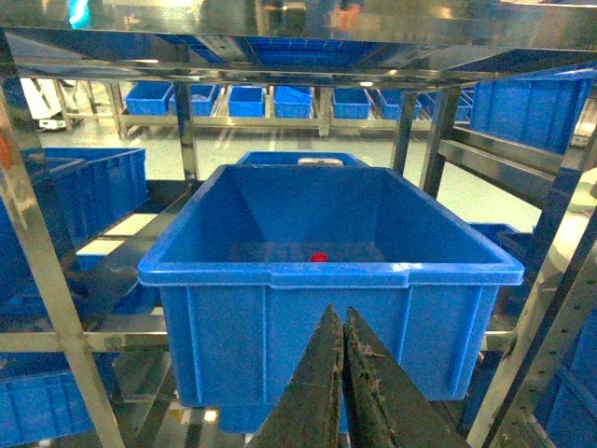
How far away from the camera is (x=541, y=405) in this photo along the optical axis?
0.805 m

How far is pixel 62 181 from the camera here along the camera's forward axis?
2.275 feet

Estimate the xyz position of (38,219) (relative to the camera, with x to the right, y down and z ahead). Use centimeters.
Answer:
(-30.5, -1.4, 42.7)

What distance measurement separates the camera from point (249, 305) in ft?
1.106

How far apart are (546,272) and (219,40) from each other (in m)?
0.516

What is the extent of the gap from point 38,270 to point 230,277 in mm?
298

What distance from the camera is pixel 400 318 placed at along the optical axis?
35.1 cm

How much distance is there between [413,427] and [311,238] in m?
0.759

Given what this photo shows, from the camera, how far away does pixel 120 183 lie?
100.7cm

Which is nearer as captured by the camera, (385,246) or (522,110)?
(385,246)

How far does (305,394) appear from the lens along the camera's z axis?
0.067 metres

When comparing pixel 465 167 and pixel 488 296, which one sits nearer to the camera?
pixel 488 296

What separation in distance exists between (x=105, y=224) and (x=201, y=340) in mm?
694

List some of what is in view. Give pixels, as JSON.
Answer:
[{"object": "red block", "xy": [319, 257]}]

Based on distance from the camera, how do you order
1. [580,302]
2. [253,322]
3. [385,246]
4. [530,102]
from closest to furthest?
[253,322] → [580,302] → [385,246] → [530,102]

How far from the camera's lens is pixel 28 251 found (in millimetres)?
442

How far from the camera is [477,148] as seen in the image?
1008 mm

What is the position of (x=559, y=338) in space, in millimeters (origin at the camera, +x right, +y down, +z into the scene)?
(423, 178, 617)
